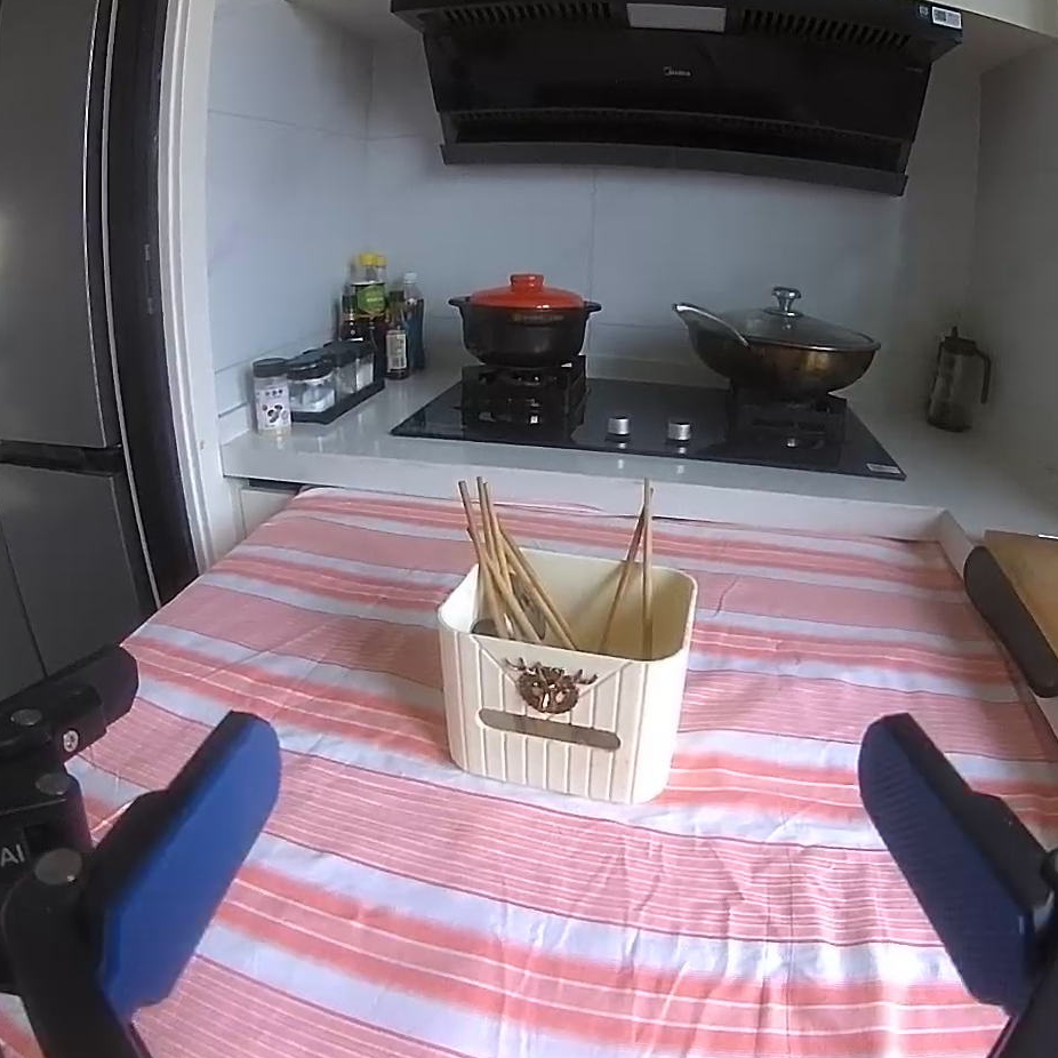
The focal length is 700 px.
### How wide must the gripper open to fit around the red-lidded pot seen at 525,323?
Approx. 20.0 centimetres.

